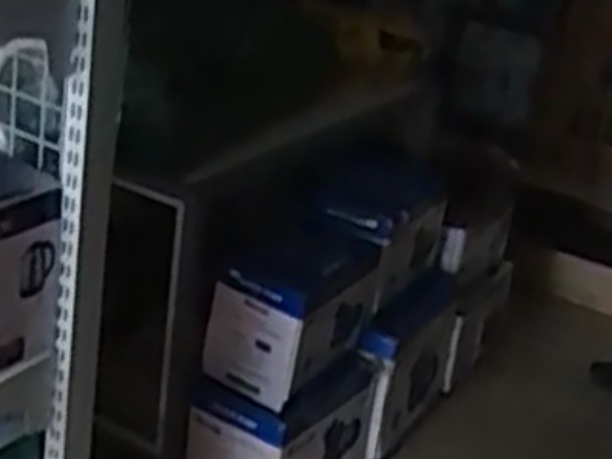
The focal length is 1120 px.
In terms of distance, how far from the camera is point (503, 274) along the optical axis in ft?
8.772

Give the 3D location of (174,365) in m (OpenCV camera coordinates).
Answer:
(-0.236, 0.245, 2.045)

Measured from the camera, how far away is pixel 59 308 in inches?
56.20

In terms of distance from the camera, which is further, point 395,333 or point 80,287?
point 395,333

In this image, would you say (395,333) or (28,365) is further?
(395,333)

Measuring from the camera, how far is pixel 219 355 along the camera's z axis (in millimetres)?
2017

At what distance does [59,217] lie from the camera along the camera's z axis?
1.395 meters

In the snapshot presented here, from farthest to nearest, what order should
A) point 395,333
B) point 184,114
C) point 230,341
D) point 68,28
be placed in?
point 395,333
point 230,341
point 184,114
point 68,28

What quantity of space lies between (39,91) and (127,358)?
761 millimetres

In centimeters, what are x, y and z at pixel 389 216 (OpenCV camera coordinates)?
(15.6, -2.5, 211.9)

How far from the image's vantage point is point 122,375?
6.828ft

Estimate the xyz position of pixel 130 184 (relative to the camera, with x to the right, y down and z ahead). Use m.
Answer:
(-0.307, -0.079, 1.952)

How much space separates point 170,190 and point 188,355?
1.066 feet

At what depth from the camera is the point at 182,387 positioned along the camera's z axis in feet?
6.766

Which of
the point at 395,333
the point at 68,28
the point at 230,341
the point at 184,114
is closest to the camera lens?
the point at 68,28

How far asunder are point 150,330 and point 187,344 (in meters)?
0.073

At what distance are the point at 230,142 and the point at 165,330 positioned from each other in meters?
0.432

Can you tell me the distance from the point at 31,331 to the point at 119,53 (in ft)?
1.206

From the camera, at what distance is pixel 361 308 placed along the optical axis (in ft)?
6.947

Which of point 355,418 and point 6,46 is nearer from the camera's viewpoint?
point 6,46

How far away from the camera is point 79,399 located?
1502 mm

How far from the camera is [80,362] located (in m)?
1.476

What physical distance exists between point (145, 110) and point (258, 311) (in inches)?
15.61
